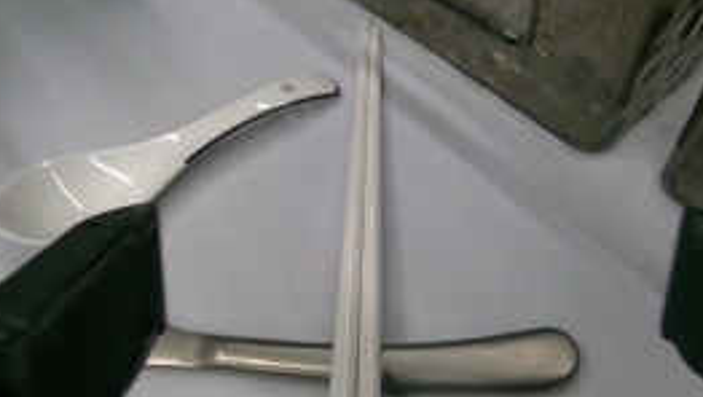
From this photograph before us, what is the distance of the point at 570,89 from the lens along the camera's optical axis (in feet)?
0.634

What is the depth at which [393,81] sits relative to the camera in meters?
0.242

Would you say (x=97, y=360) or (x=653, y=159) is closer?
(x=97, y=360)

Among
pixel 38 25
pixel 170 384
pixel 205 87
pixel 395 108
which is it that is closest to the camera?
pixel 170 384

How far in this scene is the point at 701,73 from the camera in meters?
0.221

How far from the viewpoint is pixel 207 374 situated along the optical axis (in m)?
0.182

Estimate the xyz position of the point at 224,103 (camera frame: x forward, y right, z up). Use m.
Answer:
(0.248, -0.054, 0.041)

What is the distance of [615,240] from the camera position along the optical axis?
18.8 centimetres

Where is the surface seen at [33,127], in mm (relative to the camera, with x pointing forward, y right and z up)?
(257, -140, 32)

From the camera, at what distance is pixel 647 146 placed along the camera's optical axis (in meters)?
0.207

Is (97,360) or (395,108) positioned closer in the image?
(97,360)

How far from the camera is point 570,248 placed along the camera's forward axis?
0.189 metres

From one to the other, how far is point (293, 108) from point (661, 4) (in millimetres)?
138

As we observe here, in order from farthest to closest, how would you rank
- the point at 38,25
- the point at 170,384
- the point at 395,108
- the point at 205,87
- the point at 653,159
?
the point at 38,25
the point at 205,87
the point at 395,108
the point at 653,159
the point at 170,384

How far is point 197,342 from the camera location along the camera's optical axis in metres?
0.186

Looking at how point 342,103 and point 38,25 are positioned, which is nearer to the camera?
point 342,103

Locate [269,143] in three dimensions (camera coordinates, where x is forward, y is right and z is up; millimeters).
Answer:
(232, -32, 22)

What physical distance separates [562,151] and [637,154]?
0.084 ft

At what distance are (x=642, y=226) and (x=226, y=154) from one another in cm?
15.3

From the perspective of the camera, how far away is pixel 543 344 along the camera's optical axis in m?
0.170

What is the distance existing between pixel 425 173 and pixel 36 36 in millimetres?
217

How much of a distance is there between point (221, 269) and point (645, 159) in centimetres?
15.3
